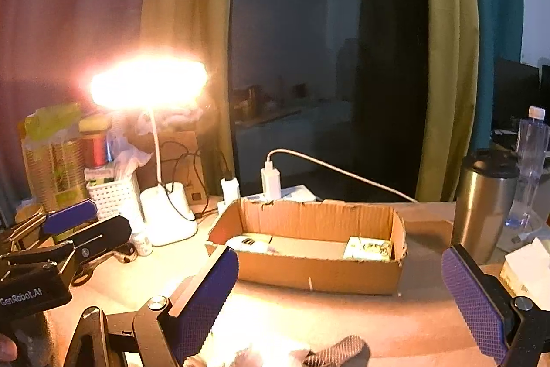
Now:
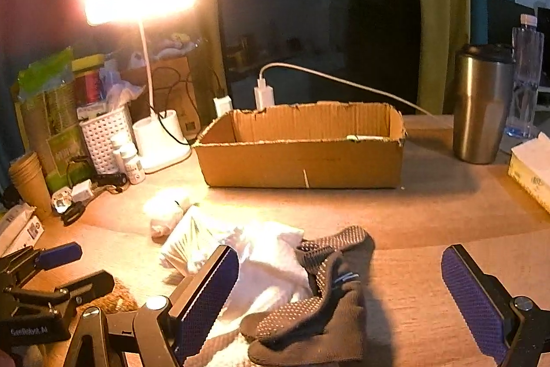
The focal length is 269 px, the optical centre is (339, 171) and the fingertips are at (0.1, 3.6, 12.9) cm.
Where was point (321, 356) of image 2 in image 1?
out of view
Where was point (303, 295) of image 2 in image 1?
out of view
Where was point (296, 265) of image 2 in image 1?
out of view
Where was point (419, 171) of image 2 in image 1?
[415, 275]
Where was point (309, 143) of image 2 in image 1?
[315, 260]
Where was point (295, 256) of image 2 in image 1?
out of view
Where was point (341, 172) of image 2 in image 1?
[343, 282]
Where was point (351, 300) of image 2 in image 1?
out of view
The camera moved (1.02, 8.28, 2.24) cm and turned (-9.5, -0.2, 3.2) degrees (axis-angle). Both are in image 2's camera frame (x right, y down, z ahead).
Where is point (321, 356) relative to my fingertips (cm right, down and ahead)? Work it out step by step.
Same point in image 1: out of view, so can't triangulate
Depth ≈ 13.9 cm
Right of the camera ≈ -1.1 cm
Down from the camera ≈ 11.6 cm
From the fingertips = (right, down, depth) − fingertips = (-1.1, 11.6, 13.9) − (0.1, 3.6, 12.9) = (-1.2, 8.0, 1.0) cm
Would the fingertips close on that exact spot? no
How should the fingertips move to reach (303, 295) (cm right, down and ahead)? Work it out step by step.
Same point in image 1: out of view, so can't triangulate
Depth ≈ 18.9 cm
Right of the camera ≈ -2.7 cm
Down from the camera ≈ 9.5 cm
From the fingertips = (right, down, depth) − fingertips = (-2.7, 9.5, 18.9) − (0.1, 3.6, 12.9) = (-2.8, 5.9, 6.0) cm
Would the fingertips close on that exact spot? no
